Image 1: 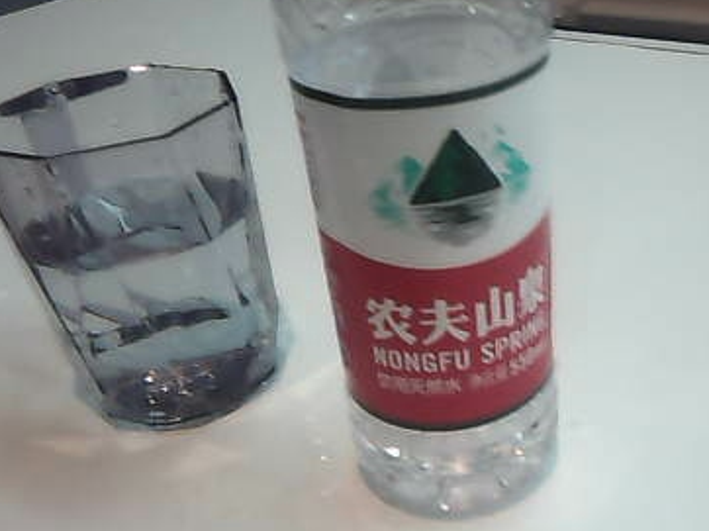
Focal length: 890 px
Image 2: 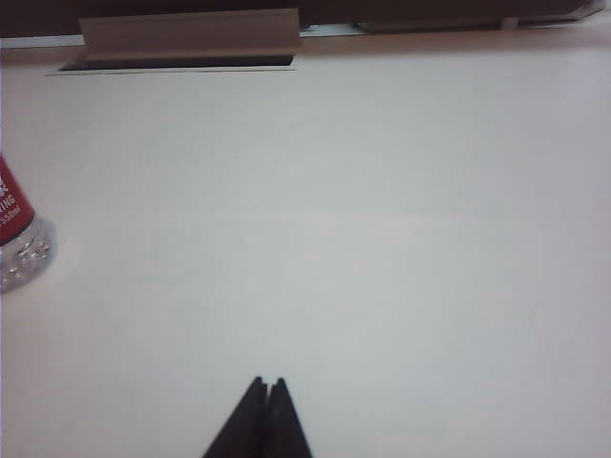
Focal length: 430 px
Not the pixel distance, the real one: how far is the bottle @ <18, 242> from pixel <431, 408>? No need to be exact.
27cm

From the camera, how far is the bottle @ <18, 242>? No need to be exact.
29cm

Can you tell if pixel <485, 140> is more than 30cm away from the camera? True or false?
True

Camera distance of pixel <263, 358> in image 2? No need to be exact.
24cm

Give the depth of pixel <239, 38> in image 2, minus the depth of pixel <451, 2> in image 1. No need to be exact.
52cm

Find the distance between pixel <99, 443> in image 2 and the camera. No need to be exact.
21cm

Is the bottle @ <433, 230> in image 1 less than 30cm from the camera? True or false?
True

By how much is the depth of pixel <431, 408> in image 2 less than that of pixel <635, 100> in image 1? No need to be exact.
31cm

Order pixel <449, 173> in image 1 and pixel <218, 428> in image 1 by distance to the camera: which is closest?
Pixel <449, 173> in image 1

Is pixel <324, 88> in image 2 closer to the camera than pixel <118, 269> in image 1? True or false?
False

